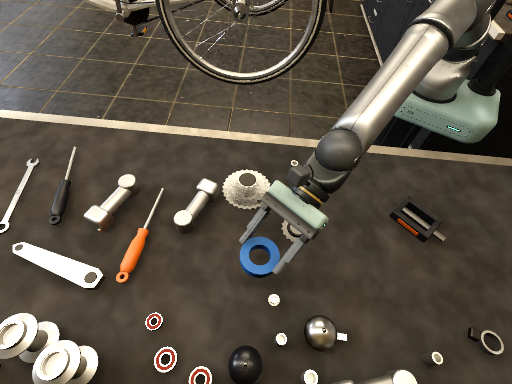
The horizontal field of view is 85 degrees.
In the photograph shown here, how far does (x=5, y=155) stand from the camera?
69.4cm

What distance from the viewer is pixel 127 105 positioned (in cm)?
218.6

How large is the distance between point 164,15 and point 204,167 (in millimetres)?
669

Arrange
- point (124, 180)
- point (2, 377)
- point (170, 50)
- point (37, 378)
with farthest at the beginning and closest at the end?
point (170, 50), point (124, 180), point (2, 377), point (37, 378)

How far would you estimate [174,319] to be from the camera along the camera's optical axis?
1.648ft

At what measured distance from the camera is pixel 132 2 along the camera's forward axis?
1.293 m

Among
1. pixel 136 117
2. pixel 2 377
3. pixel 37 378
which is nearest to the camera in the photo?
pixel 37 378

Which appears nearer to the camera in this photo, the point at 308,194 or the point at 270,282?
the point at 308,194

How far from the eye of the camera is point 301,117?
2.228 metres

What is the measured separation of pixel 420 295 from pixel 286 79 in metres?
2.310

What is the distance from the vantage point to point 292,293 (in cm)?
54.2

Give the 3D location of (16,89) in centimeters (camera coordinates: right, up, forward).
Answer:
(-189.1, 80.9, 221.6)

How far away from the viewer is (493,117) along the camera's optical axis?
0.871 metres

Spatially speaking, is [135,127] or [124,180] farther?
[135,127]

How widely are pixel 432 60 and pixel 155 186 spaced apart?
23.69 inches

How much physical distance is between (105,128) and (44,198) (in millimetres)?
242

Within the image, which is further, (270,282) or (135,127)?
(135,127)

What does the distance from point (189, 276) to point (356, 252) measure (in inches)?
13.79

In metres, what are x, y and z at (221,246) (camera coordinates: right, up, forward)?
(-0.072, -0.114, 0.589)

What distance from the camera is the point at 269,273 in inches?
19.36

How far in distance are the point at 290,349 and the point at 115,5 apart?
1.546 metres

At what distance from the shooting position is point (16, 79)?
7.506 ft

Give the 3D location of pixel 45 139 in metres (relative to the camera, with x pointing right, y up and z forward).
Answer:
(-0.549, 0.137, 0.732)
